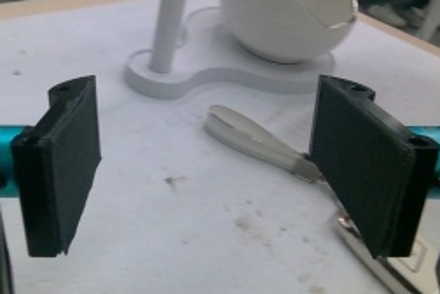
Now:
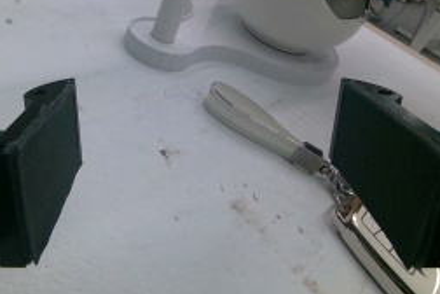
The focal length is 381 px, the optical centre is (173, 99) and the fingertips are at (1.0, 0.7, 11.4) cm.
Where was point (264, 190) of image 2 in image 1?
[267, 204]
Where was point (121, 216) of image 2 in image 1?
[133, 246]
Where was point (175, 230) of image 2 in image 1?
[184, 253]
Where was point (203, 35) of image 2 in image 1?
[199, 59]
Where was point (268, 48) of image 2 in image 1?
[263, 62]
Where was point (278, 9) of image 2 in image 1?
[267, 25]
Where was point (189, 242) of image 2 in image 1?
[198, 264]
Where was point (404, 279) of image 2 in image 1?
[408, 277]
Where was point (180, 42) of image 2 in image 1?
[177, 70]
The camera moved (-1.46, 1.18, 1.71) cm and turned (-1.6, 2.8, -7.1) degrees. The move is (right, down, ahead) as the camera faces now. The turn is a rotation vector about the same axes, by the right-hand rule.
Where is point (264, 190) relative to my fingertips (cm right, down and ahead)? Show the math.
Match in image 1: (267, 204)
Lens distortion: small
Without the rotation = (267, 204) rotated by (1.6, -2.8, 7.1) degrees = (234, 201)
Disparity in x = 234 − 264 = -30 px
Pixels from centre = 234 − 173 = 61 px
Depth = (focal length × move right − pixels from centre × move ahead) ÷ disparity = (381 × (-1.46) − 61 × 1.71) ÷ (-30) = (-556.26 − 104.31) ÷ (-30) = -660.57 ÷ (-30) = 22.0 cm
Right of the camera = (x − centre x) × depth ÷ focal length = (264 − 173) × 22.0 ÷ 381 = 5.3 cm
Down from the camera = (y − centre y) × depth ÷ focal length = (190 − 99) × 22.0 ÷ 381 = 5.3 cm
Offset = (right, down, depth) − fingertips = (5.3, 5.3, 22.0) − (1.0, 0.7, 11.4) = (4.3, 4.6, 10.6) cm
Between the fingers? no
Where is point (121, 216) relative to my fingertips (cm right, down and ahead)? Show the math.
Match in image 1: (133, 246)
Lens distortion: small
Without the rotation = (133, 246) rotated by (1.6, -2.8, 7.1) degrees = (97, 228)
Disparity in x = 97 − 121 = -24 px
Pixels from centre = 97 − 173 = -76 px
Depth = (focal length × move right − pixels from centre × move ahead) ÷ disparity = (381 × (-1.46) − (-76) × 1.71) ÷ (-24) = (-556.26 − (-129.96)) ÷ (-24) = -426.3 ÷ (-24) = 17.8 cm
Right of the camera = (x − centre x) × depth ÷ focal length = (121 − 173) × 17.8 ÷ 381 = -2.4 cm
Down from the camera = (y − centre y) × depth ÷ focal length = (216 − 99) × 17.8 ÷ 381 = 5.5 cm
Offset = (right, down, depth) − fingertips = (-2.4, 5.5, 17.8) − (1.0, 0.7, 11.4) = (-3.4, 4.8, 6.4) cm
Between the fingers? no
